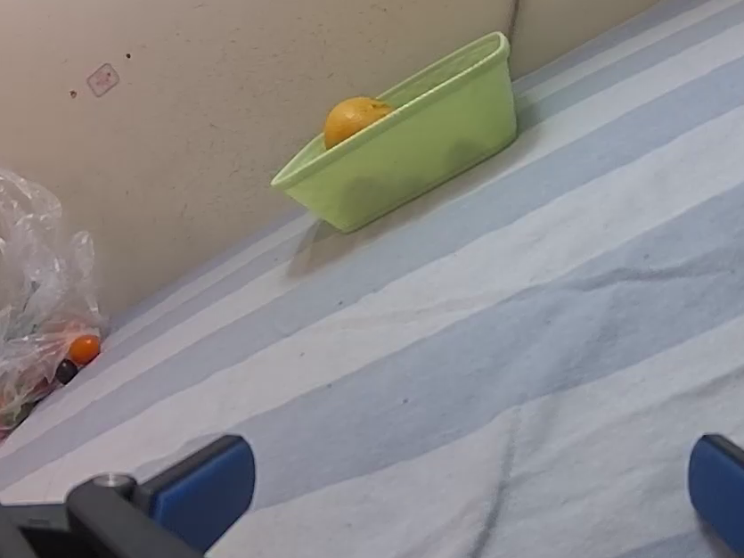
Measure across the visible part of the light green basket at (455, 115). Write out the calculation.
True span ≈ 15.0 cm
Opposite edges: (300, 202), (511, 82)
Apparent span = √((511 - 300)² + (202 - 82)²) = 243 px
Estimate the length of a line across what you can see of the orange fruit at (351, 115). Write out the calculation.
True span ≈ 4.8 cm
Opposite edges: (323, 132), (377, 100)
Apparent span = √((377 - 323)² + (132 - 100)²) = 63 px
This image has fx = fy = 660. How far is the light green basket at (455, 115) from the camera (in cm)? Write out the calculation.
Distance from the camera = focal length × true span / apparent span = 660 × 15.0 / 243 = 40.7 cm
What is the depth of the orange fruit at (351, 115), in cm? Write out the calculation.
Distance from the camera = focal length × true span / apparent span = 660 × 4.8 / 63 = 50.3 cm
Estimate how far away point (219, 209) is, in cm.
64.1
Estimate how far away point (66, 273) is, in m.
0.611
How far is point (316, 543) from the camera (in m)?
0.199
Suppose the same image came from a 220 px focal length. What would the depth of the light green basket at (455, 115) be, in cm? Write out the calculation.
Distance from the camera = focal length × true span / apparent span = 220 × 15.0 / 243 = 13.6 cm
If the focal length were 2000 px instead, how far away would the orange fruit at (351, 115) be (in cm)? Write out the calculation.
Distance from the camera = focal length × true span / apparent span = 2000 × 4.8 / 63 = 152.4 cm
